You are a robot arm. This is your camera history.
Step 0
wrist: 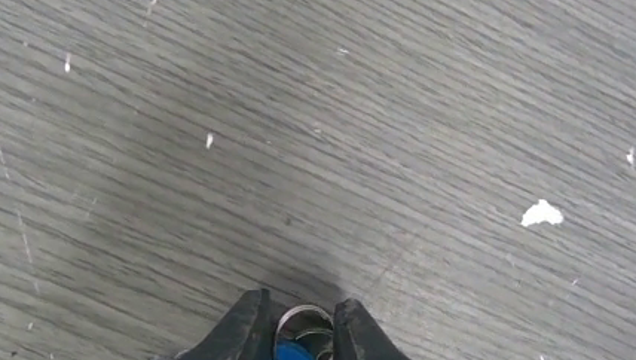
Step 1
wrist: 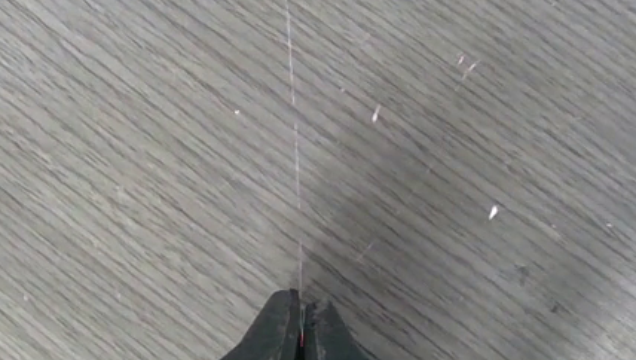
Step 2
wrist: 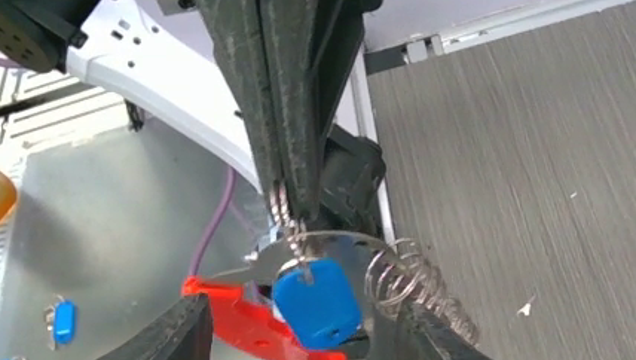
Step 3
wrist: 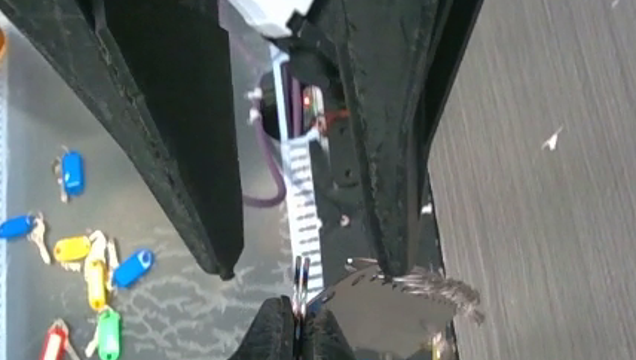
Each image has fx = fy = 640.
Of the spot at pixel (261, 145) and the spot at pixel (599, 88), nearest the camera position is the spot at pixel (599, 88).
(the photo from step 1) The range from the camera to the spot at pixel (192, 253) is 15.8 centimetres.
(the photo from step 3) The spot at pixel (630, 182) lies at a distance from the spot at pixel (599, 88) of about 7.9 centimetres.
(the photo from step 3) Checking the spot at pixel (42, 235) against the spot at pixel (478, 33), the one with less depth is the spot at pixel (478, 33).
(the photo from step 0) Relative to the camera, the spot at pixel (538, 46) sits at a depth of 15.9 centimetres.
